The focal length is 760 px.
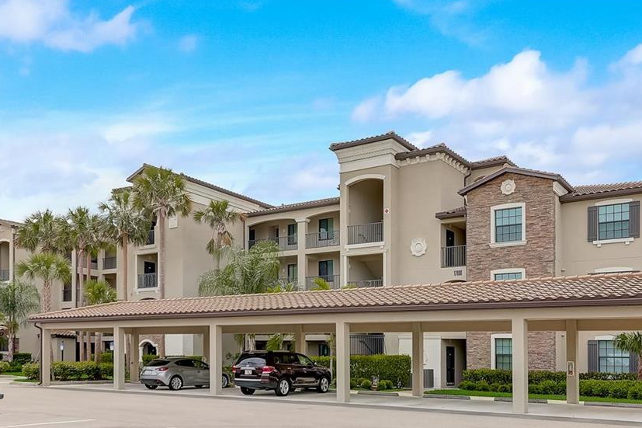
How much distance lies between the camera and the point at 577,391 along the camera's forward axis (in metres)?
23.8

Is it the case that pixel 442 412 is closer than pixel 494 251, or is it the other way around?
pixel 442 412

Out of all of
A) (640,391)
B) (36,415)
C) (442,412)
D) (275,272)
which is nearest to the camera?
(36,415)

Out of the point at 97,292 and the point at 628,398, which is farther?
the point at 97,292

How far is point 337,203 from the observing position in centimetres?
4476

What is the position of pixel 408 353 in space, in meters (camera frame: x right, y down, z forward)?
(4.32, 6.84, 37.17)

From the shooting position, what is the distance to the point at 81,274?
50.0m

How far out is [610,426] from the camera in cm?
1758

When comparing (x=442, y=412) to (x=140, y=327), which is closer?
(x=442, y=412)

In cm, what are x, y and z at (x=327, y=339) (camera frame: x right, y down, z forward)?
(36, 721, 4368)

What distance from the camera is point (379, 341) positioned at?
39.0 meters

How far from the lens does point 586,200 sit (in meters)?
32.8

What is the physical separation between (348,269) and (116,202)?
602 inches

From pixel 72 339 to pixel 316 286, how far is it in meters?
23.3

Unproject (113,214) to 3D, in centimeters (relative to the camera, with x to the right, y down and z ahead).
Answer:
(-1258, 1, 4654)

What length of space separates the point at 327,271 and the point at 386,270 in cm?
788

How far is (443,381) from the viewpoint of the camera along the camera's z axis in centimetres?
3660

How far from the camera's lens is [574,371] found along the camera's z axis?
23.7 meters

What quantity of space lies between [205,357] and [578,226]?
18.4 m

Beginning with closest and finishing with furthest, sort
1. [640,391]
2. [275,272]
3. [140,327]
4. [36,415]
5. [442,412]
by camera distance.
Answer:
1. [36,415]
2. [442,412]
3. [640,391]
4. [140,327]
5. [275,272]

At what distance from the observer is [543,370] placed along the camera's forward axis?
3088 centimetres

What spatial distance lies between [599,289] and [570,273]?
1386cm

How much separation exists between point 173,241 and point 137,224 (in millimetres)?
2535
